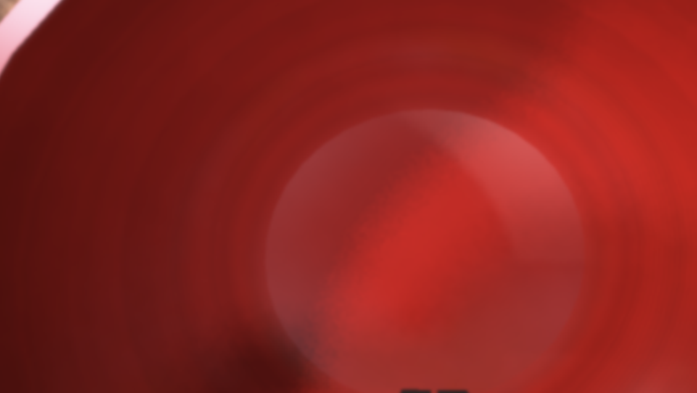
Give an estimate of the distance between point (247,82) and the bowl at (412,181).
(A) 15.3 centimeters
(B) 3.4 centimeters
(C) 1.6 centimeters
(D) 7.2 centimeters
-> B
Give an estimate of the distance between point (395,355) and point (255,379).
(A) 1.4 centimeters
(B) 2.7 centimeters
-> B
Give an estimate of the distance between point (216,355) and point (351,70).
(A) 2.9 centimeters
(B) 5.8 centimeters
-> B
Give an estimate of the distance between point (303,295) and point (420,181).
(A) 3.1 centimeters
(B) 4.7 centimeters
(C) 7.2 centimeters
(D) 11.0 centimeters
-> A
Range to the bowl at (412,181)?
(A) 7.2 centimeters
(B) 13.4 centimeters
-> B
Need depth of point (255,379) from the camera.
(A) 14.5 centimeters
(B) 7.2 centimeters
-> A
